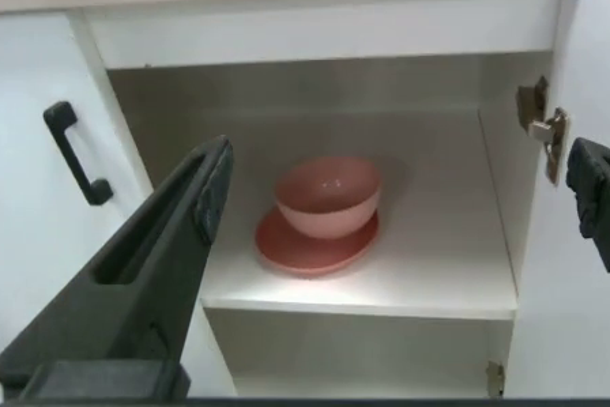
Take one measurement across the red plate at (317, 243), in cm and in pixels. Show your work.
Real size ≈ 14.8 cm
Edge pixels: (256, 241), (367, 246)
Apparent size = √((367 − 256)² + (246 − 241)²) = 111 px
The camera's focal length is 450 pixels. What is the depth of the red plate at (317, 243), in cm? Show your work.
Depth = focal length × real size ÷ apparent size = 450 × 14.8 ÷ 111 = 60.0 cm
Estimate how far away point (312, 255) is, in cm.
55.0
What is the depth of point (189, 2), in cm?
31.2
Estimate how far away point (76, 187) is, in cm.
42.8
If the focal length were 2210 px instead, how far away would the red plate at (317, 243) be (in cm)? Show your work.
Depth = focal length × real size ÷ apparent size = 2210 × 14.8 ÷ 111 = 294.7 cm
